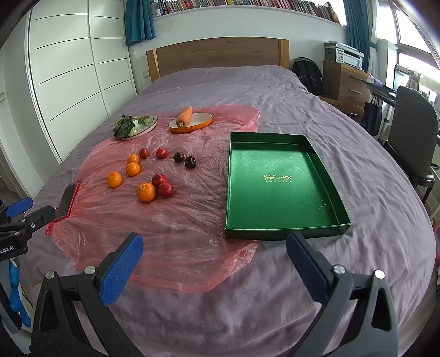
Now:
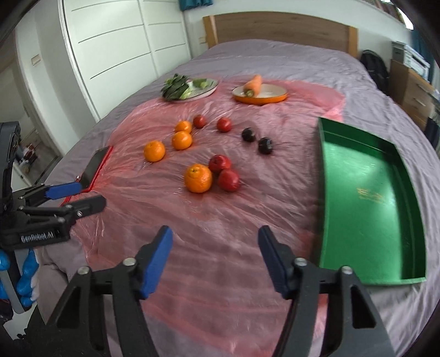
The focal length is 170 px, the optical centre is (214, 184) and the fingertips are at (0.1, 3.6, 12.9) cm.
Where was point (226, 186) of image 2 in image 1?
[164, 193]
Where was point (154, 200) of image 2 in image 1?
[119, 211]
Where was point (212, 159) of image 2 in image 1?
[154, 177]
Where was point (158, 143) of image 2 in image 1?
[116, 173]
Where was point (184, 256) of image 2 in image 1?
[143, 240]
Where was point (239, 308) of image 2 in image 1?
[181, 263]
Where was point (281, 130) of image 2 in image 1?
[203, 149]
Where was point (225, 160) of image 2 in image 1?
[162, 177]
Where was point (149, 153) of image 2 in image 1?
[110, 181]
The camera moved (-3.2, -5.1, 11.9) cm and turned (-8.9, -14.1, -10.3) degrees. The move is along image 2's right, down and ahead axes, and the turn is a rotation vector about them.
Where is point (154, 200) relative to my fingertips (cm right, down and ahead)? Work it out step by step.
In image 1: (119, 211)
Lens distortion: noticeable, but triangulation still works here
Without the rotation = (119, 211) rotated by (8.9, 14.1, 10.3) degrees = (168, 171)
Shift in y = 171 - 200 = -29 px
Pixels from centre = 171 - 184 = -13 px
Depth = (focal length · move down - pixels from centre · move ahead) / shift = (170 · (-5.1) - (-13) · 11.9) / (-29) = (-867 - (-154.7)) / (-29) = -712.3 / (-29) = 24.6 cm
Right of the camera ≈ -9.0 cm
Down from the camera ≈ 2.5 cm
Offset = (right, down, depth) - fingertips = (-9.0, 2.5, 24.6) - (0.1, 3.6, 12.9) = (-9.1, -1.1, 11.7) cm
Between the fingers? no
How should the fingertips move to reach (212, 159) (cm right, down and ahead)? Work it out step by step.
In image 1: (154, 177)
Lens distortion: too large to triangulate
Estimated depth ≈ 26.5 cm
Right of the camera = (x - centre x) · depth / focal length = (212 - 214) · 26.5 / 170 = -0.3 cm
Down from the camera = (y - centre y) · depth / focal length = (159 - 184) · 26.5 / 170 = -3.9 cm
Offset = (right, down, depth) - fingertips = (-0.3, -3.9, 26.5) - (0.1, 3.6, 12.9) = (-0.4, -7.5, 13.6) cm
Between the fingers? no
